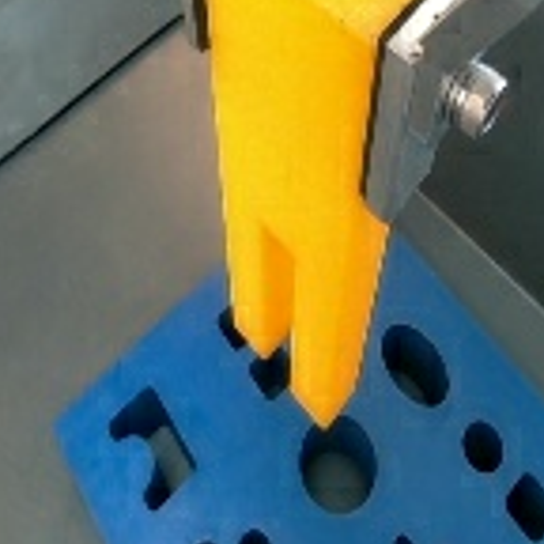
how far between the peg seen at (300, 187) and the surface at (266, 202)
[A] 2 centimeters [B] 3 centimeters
A
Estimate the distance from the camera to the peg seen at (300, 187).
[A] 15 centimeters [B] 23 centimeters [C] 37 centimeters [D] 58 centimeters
A
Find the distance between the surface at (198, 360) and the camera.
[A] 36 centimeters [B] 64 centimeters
A
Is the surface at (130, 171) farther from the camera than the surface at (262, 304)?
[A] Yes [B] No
A
